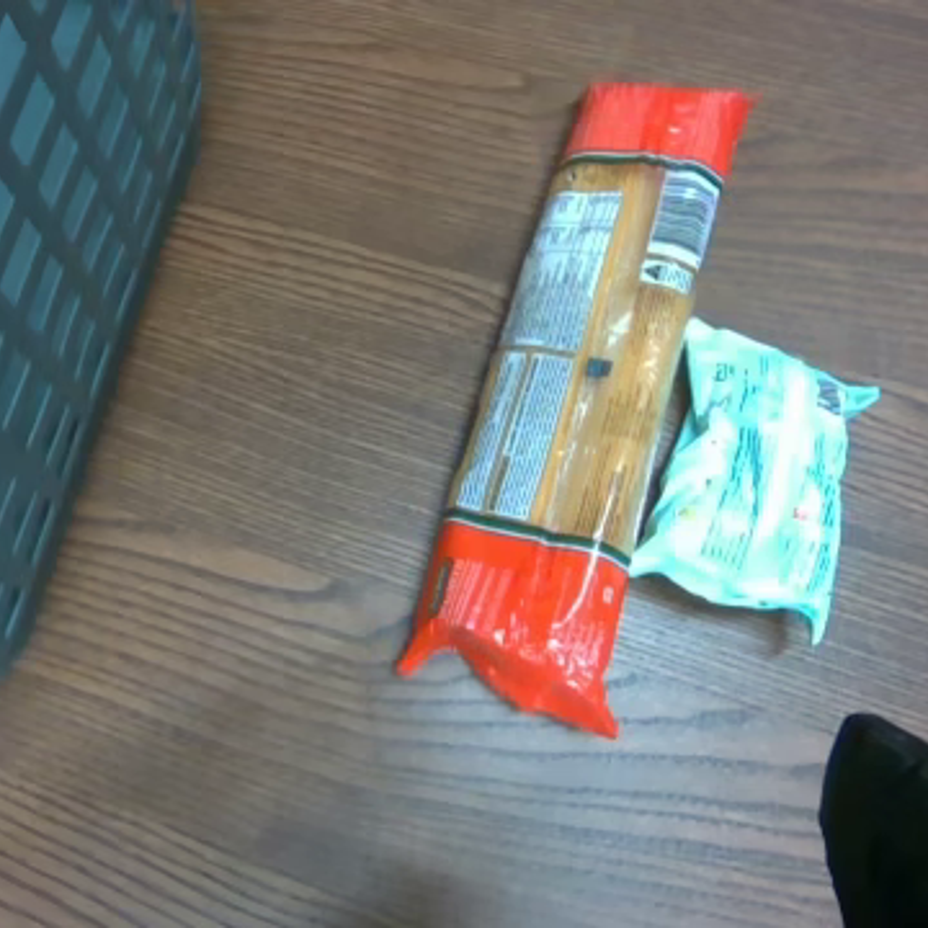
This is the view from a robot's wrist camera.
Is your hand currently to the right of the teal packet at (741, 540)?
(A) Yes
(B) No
(B) No
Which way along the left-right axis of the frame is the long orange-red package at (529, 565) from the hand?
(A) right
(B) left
(A) right
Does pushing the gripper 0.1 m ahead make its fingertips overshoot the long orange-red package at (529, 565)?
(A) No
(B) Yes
(A) No
